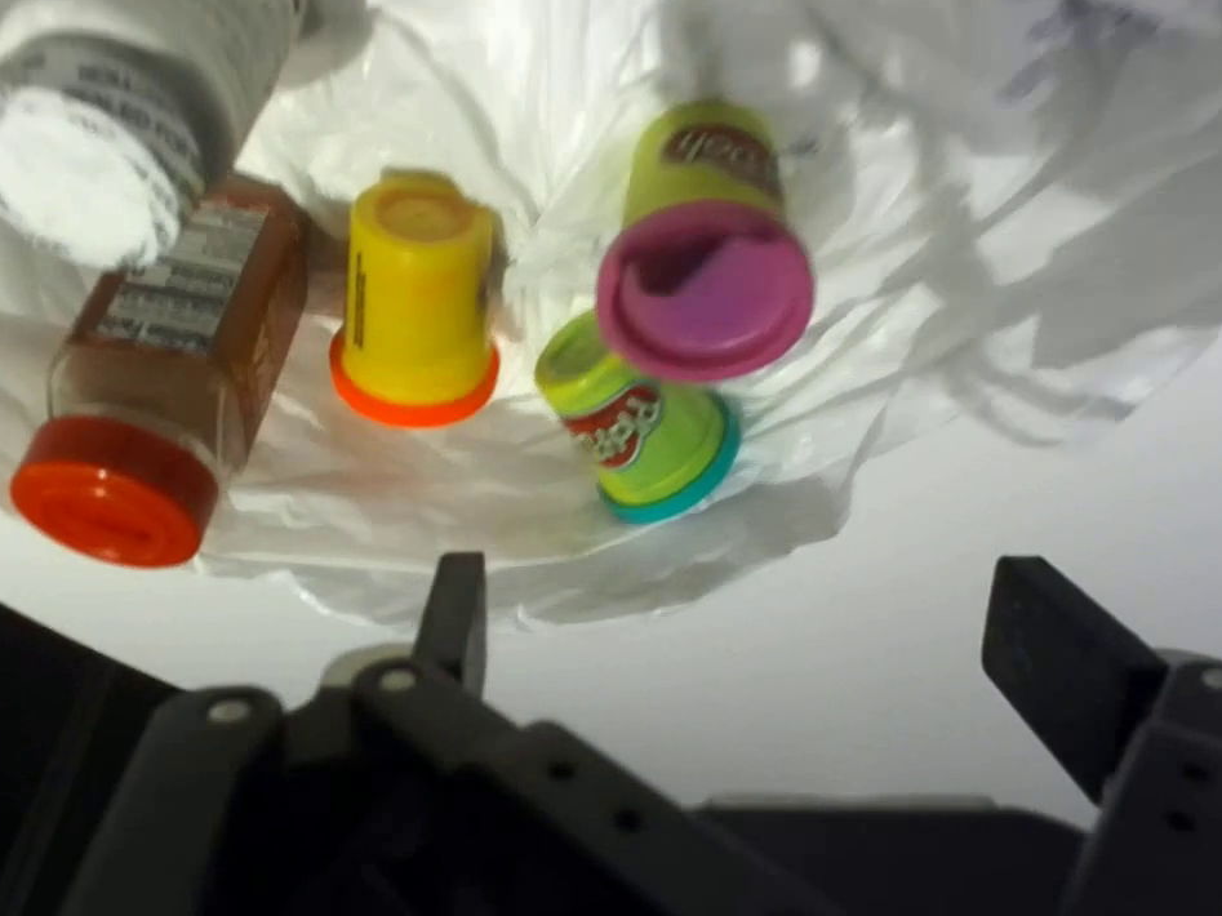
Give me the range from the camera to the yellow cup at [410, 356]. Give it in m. Maybe 0.263 m.
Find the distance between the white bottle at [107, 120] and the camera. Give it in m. Looks like 0.165 m.
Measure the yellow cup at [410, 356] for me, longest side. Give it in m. Looks like 0.071 m.
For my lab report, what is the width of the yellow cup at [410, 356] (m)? My estimate is 0.038 m.
